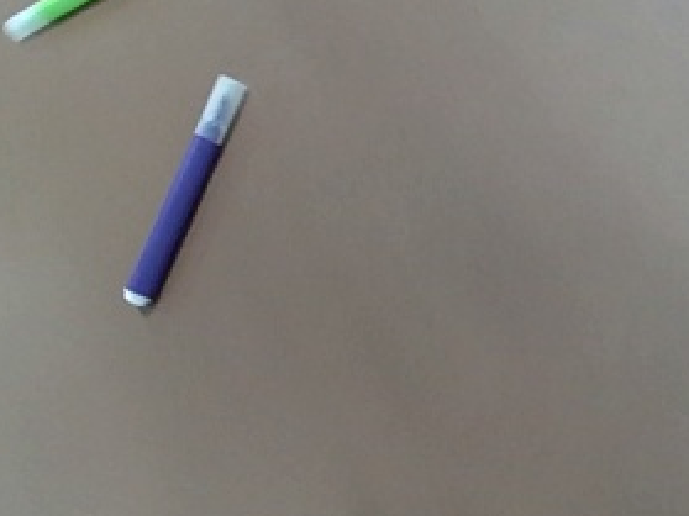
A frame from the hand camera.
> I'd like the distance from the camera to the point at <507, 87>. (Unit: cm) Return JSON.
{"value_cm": 41.8}
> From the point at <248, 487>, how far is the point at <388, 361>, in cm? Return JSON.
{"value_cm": 9.3}
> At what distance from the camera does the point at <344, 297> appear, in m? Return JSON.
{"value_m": 0.442}
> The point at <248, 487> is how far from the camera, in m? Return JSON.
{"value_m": 0.445}
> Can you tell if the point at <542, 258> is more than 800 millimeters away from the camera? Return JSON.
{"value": false}
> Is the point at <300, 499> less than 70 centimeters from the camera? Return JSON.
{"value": true}
